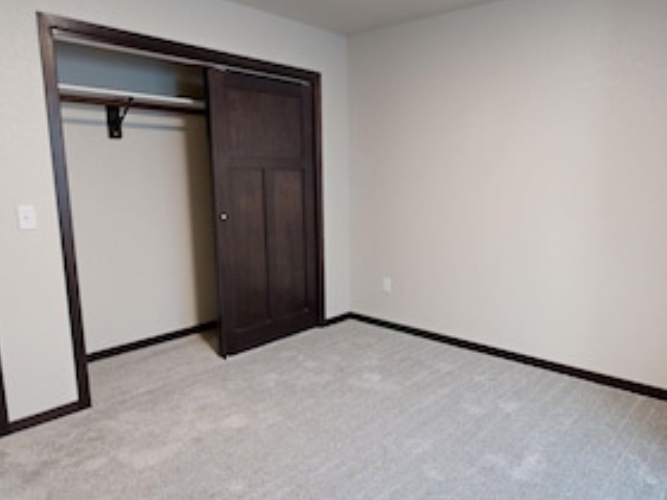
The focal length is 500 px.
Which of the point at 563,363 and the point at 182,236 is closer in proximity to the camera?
the point at 563,363

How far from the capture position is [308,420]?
2.62 m

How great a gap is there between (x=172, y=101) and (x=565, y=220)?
264cm

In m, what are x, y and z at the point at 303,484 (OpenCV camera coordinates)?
(-0.10, 0.96, 2.09)

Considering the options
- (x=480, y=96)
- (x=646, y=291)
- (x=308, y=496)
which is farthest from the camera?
(x=480, y=96)

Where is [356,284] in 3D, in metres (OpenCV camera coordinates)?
(0.24, 0.30, 4.29)

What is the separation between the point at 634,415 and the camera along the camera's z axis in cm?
247

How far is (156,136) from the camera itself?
3.76m

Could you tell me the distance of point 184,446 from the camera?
2.43 m

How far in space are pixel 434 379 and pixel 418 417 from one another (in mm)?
494

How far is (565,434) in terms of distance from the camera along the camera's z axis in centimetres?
234

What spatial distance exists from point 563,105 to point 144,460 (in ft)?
9.31

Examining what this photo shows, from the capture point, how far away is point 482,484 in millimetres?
2015

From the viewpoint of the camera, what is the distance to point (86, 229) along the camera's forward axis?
11.7 ft

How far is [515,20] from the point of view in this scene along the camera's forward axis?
2.93 m

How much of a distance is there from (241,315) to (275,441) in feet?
4.39

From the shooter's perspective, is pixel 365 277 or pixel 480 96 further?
pixel 365 277

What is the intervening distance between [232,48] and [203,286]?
1836 mm

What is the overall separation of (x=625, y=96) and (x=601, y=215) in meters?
0.65

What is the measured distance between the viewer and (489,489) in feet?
6.50

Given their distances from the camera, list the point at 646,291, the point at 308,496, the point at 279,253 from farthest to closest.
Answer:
the point at 279,253, the point at 646,291, the point at 308,496

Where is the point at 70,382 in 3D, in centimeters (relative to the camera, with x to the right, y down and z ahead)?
(-135, 70, 282)

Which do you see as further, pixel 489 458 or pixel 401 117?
pixel 401 117
